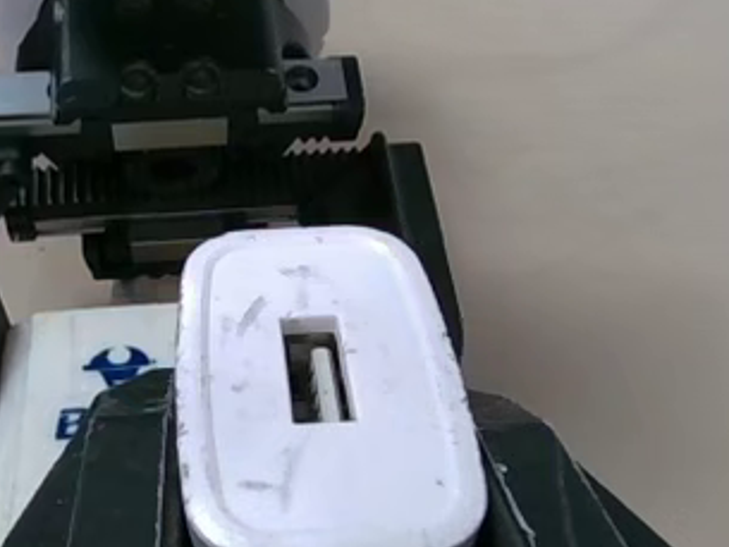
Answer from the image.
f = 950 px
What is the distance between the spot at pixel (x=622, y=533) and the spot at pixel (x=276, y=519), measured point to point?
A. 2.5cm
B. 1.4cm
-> A
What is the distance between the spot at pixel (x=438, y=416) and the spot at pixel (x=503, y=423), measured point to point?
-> 1.0cm
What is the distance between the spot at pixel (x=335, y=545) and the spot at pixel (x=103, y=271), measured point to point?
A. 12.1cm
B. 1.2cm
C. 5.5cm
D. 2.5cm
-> A
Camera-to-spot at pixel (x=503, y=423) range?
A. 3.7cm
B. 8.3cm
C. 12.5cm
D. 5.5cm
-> B
